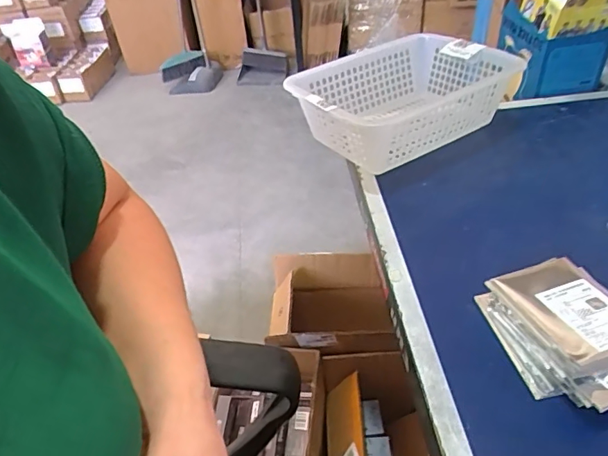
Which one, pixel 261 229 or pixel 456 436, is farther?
pixel 261 229

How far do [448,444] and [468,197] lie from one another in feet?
1.015

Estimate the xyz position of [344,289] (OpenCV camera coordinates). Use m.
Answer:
(0.099, 0.149, 1.185)

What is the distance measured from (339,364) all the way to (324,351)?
49 mm

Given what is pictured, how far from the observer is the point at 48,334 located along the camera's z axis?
0.180 meters

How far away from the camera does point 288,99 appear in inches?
98.76

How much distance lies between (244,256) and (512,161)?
119.6cm

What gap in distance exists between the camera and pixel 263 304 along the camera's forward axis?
160.2cm

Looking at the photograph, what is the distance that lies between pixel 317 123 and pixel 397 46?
20.2cm

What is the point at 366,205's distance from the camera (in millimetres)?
572

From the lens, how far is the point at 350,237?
5.611ft

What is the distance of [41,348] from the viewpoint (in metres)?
0.175

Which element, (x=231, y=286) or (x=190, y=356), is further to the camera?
(x=231, y=286)

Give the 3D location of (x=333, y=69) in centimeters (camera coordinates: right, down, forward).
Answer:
(4.0, -22.0, 67.7)

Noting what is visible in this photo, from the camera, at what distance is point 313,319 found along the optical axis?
3.999ft

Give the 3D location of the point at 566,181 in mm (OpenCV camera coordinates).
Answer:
(306, -54, 567)

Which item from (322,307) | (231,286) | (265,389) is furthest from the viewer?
(231,286)

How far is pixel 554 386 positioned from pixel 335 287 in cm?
83.5

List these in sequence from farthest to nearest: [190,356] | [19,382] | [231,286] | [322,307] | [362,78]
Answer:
[231,286], [322,307], [362,78], [190,356], [19,382]

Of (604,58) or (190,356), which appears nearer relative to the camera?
(190,356)

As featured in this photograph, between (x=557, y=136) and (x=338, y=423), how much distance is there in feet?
2.152

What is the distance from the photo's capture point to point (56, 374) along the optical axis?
175 mm

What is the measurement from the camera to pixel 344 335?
3.183ft
